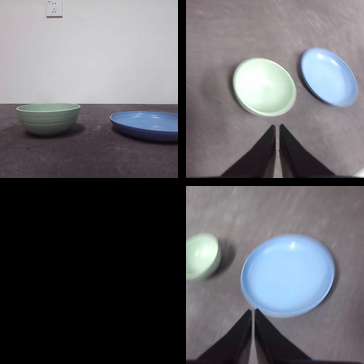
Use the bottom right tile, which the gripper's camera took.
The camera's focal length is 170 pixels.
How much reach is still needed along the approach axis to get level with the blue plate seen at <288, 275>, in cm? 25.4 cm.
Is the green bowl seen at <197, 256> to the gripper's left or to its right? Left.
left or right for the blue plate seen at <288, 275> Right.
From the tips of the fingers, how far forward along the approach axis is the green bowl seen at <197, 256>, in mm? 388 mm.
